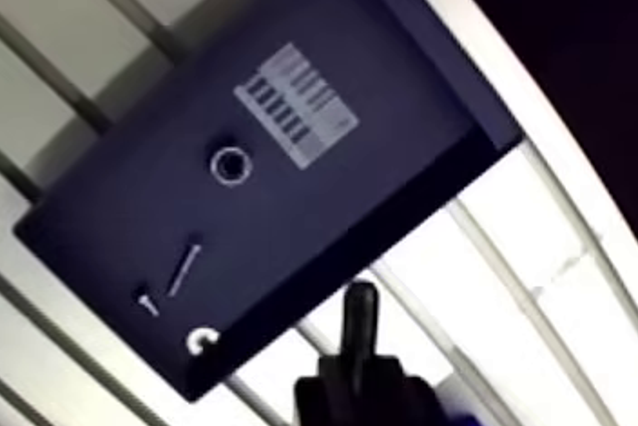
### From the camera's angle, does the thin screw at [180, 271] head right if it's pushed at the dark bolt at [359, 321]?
yes

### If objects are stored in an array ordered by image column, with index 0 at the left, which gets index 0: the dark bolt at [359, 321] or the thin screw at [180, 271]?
the thin screw

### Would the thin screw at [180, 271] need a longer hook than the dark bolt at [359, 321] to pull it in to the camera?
yes

